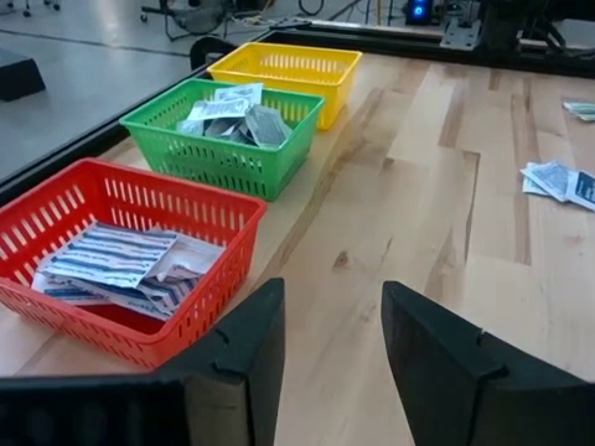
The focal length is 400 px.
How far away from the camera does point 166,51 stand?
3444 millimetres

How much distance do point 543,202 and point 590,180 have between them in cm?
6.5

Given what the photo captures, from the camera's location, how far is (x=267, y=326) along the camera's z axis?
0.251 feet

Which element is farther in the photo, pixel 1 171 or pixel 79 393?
pixel 1 171

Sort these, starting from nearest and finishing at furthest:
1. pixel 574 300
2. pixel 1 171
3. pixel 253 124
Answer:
pixel 574 300, pixel 253 124, pixel 1 171

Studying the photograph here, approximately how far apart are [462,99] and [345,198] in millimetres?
274

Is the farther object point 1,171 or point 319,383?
point 1,171

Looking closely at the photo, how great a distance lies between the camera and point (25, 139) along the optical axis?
227.3 centimetres

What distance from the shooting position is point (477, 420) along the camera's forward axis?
0.060m

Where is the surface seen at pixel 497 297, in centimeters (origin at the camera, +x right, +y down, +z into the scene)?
(13.2, 4.9, 26.1)

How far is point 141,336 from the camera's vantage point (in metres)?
0.181

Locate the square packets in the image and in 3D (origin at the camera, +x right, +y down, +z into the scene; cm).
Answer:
(578, 186), at (25.2, -3.3, 35.6)

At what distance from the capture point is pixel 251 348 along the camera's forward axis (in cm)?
6.8

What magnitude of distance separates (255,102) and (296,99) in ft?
0.139

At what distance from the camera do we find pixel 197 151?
0.328 metres

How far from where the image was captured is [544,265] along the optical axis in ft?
0.927

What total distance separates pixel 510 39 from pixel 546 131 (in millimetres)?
233

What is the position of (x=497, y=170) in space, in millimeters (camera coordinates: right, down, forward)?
(192, -50, 382)
